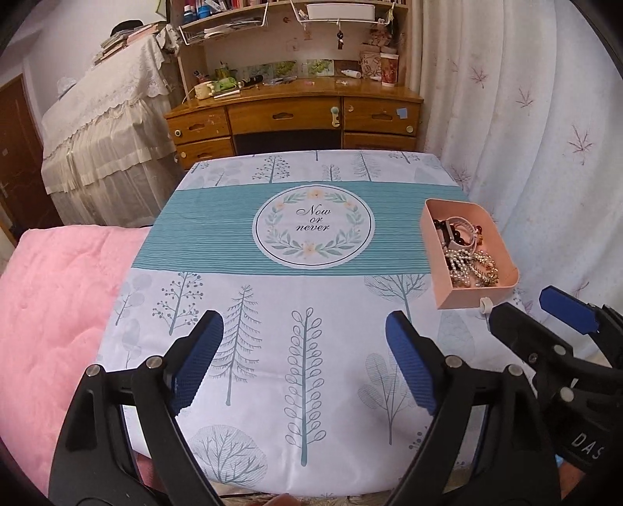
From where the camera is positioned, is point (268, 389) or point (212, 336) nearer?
point (212, 336)

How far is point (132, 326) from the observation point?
28.2cm

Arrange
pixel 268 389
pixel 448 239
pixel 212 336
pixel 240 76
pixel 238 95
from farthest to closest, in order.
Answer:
pixel 240 76 > pixel 238 95 > pixel 448 239 > pixel 268 389 > pixel 212 336

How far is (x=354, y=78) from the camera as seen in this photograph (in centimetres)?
108.5

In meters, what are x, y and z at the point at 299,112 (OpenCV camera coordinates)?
(-0.027, -0.560, 0.905)

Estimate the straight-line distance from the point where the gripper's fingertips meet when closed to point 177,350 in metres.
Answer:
0.07

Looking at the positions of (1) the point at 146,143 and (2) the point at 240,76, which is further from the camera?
(2) the point at 240,76

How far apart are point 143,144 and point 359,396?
1322 mm

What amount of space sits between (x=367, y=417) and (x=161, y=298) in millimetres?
329

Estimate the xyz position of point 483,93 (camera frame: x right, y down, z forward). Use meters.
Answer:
(0.509, -0.431, 0.432)

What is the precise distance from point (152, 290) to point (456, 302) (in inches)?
17.75

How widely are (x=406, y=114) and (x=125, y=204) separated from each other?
64.54 inches

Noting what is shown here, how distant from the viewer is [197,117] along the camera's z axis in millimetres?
926

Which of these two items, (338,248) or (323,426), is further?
(338,248)

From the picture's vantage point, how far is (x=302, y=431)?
19.5 centimetres

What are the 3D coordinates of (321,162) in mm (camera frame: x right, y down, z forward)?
(38, -195, 541)

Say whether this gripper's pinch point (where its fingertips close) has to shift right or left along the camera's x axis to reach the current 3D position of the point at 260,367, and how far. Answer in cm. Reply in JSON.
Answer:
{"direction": "left", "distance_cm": 5.2}

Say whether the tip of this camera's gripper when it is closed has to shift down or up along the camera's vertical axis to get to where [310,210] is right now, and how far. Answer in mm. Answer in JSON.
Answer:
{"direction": "up", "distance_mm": 96}

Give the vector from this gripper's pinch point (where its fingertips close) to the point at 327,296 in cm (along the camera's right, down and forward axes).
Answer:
(2.9, 3.3, 17.6)

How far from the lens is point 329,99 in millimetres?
849

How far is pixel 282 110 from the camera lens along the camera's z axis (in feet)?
2.97

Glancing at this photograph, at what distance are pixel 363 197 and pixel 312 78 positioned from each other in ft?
3.49

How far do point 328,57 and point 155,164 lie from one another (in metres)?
1.17

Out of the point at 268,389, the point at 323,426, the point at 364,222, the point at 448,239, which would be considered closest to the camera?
the point at 323,426

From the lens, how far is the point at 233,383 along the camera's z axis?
23.5cm

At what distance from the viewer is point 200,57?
3.402 ft

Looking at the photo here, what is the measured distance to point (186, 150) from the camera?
105.4 cm
